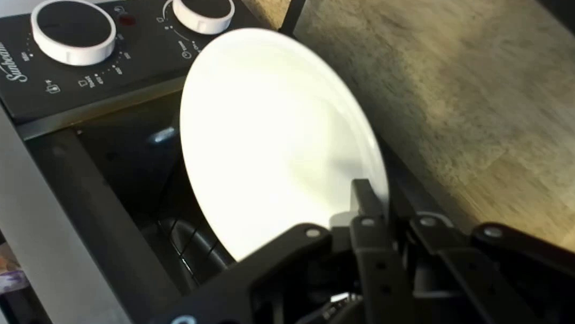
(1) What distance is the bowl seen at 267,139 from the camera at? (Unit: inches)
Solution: about 8.4 inches
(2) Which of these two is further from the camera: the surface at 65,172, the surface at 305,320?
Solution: the surface at 65,172
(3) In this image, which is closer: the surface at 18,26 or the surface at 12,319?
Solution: the surface at 18,26
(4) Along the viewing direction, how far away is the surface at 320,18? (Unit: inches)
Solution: about 12.0 inches
